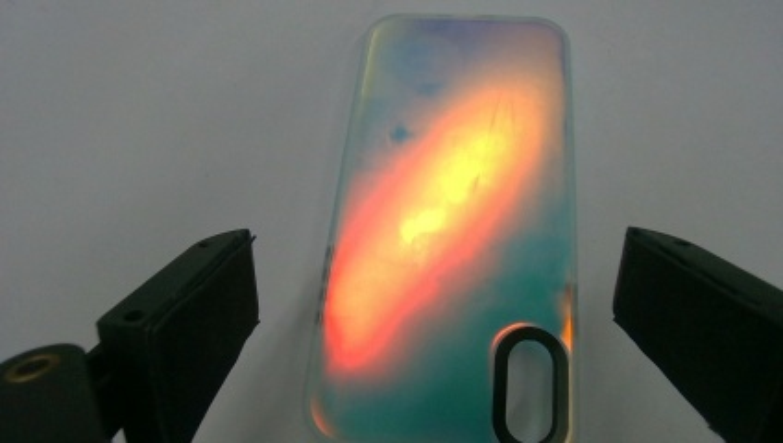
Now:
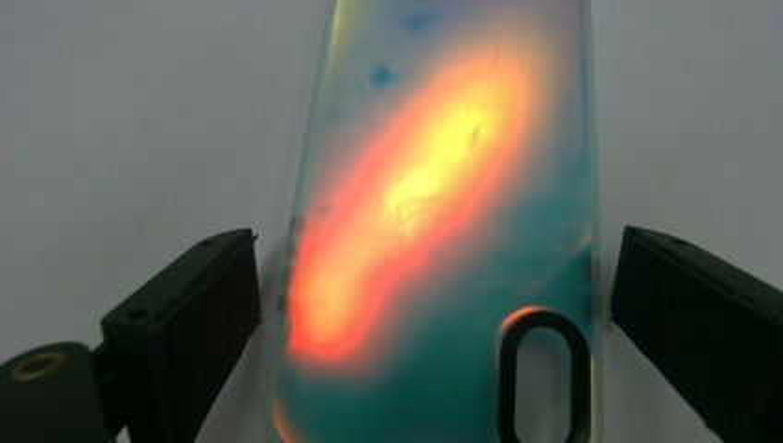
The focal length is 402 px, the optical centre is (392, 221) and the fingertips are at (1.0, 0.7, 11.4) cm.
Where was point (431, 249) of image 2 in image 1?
[440, 275]
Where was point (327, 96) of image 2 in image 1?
[356, 150]
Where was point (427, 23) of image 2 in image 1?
[438, 91]
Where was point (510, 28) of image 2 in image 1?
[505, 96]
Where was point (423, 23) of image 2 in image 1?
[435, 91]
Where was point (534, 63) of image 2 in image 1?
[524, 125]
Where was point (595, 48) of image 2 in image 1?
[576, 112]
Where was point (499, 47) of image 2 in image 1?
[496, 111]
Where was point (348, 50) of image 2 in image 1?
[373, 113]
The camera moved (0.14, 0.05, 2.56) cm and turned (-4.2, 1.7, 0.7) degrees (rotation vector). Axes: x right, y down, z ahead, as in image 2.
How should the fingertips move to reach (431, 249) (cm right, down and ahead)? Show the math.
In image 1: (440, 275)
Lens distortion: small
Without the rotation = (440, 275) rotated by (4.2, -1.7, -0.7) degrees = (428, 245)
Parallax in y = 245 - 249 = -4 px, too small to triangulate
Depth by eye ≈ 10.5 cm
Right of the camera = (x - centre x) × depth / focal length = (431 - 392) × 10.5 / 402 = 1.0 cm
Down from the camera = (y - centre y) × depth / focal length = (249 - 221) × 10.5 / 402 = 0.7 cm
Offset = (right, down, depth) - fingertips = (1.0, 0.7, 10.5) - (1.0, 0.7, 11.4) = (0.0, 0.0, -0.9) cm
Would closing now pinch that exact spot? yes
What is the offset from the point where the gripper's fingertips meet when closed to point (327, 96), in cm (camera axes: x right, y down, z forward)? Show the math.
In image 1: (356, 150)
Lens distortion: small
Without the rotation = (356, 150) rotated by (4.2, -1.7, -0.7) degrees = (342, 119)
Parallax in y = 119 - 96 = 23 px
Pixels from centre = 119 - 221 = -102 px
Depth = (focal length × move down - pixels from centre × move ahead) / parallax = (402 × 0.05 - (-102) × 2.56) / 23 = (20.1 - (-261.12)) / 23 = 281.22 / 23 = 12.2 cm
Right of the camera = (x - centre x) × depth / focal length = (327 - 392) × 12.2 / 402 = -2.0 cm
Down from the camera = (y - centre y) × depth / focal length = (96 - 221) × 12.2 / 402 = -3.8 cm
Offset = (right, down, depth) - fingertips = (-2.0, -3.8, 12.2) - (1.0, 0.7, 11.4) = (-3.0, -4.5, 0.8) cm
Would closing now pinch that exact spot? no
